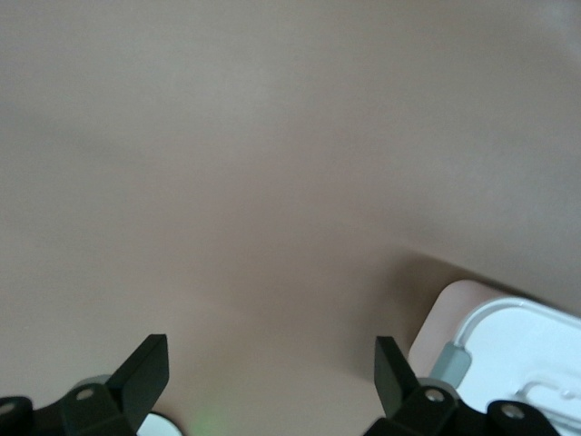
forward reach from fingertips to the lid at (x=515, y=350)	10.8 inches
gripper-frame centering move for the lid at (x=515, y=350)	right: 11.6 inches / down: 5.0 inches
